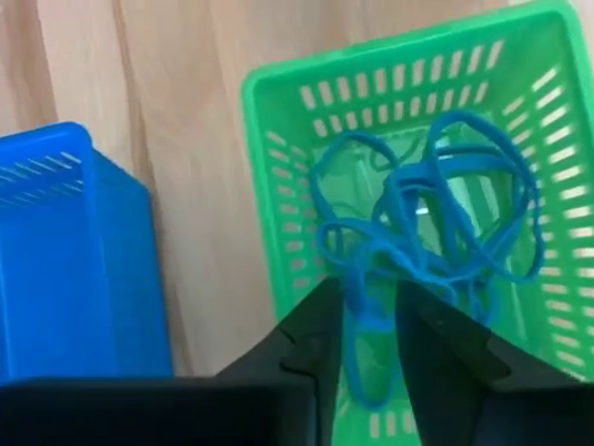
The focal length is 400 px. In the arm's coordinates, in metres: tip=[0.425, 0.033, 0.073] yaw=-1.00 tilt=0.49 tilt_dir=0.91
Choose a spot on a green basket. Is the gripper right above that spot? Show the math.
Green basket: at (496, 63)
Going straight down, the gripper lands at: (386, 281)
Error right in the image ≈ 0.043 m
Error up in the image ≈ 0.082 m
Image right, in the arm's axes = (cos(yaw), sin(yaw)) = (cos(-1.00), sin(-1.00)) = (0.540, -0.841)
Image up, in the arm's axes = (-sin(yaw), cos(yaw)) = (0.841, 0.540)
Move = error right × image right + error up × image up = 0.043 × (0.540, -0.841) + 0.082 × (0.841, 0.540) = (0.092, 0.008) m
Goal = tip + move = (0.425, 0.033) + (0.092, 0.008) = (0.517, 0.041) m
Distance to move = √(0.092² + 0.008²) = 0.092 m
Lined up (within 0.02 m)? 0.092 ≥ 0.02, so no
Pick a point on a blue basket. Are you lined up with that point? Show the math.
Blue basket: at (51, 309)
Going straight down, the gripper lands at: (386, 281)
Error right in the image ≈ -0.169 m
Error up in the image ≈ -0.016 m
Image right, in the arm's axes = (cos(yaw), sin(yaw)) = (cos(-1.00), sin(-1.00)) = (0.540, -0.841)
Image up, in the arm's axes = (-sin(yaw), cos(yaw)) = (0.841, 0.540)
Move = error right × image right + error up × image up = -0.169 × (0.540, -0.841) + (-0.016) × (0.841, 0.540) = (-0.105, 0.133) m
Goal = tip + move = (0.425, 0.033) + (-0.105, 0.133) = (0.320, 0.166) m
Distance to move = √((-0.105)² + 0.133²) = 0.169 m
Lined up (within 0.02 m)? 0.169 ≥ 0.02, so no
